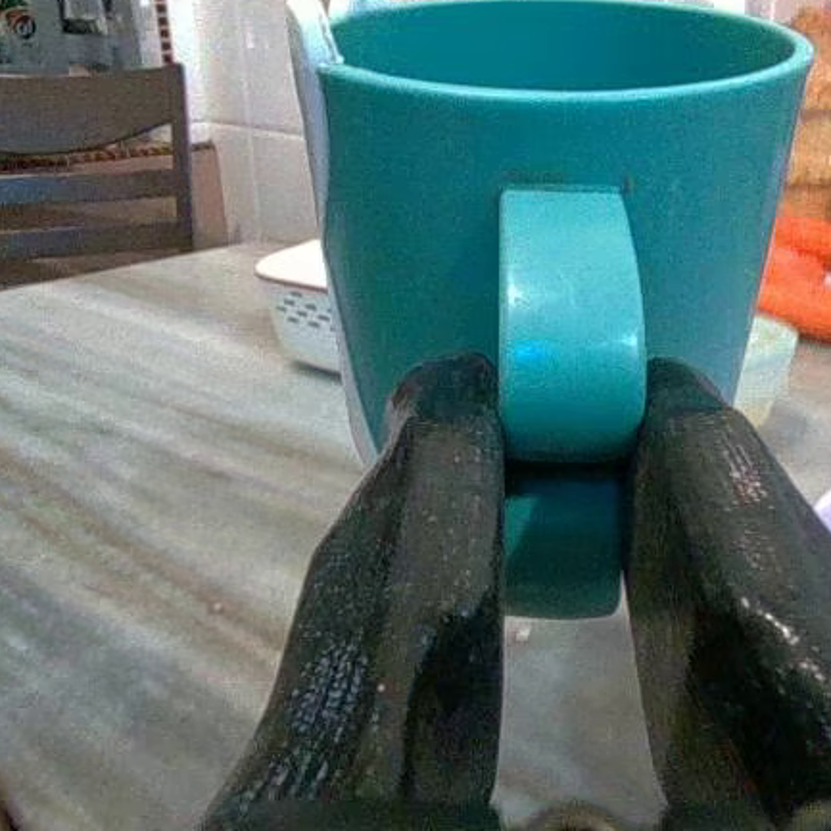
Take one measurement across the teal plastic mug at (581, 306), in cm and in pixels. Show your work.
True size ~ 6.9 cm
Opposite edges: (329, 276), (749, 326)
Size in pixels = sqrt((749 - 329)**2 + (326 - 276)**2) = 423 px
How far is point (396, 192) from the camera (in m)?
0.101
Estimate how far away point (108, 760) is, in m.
0.187
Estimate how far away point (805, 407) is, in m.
0.380
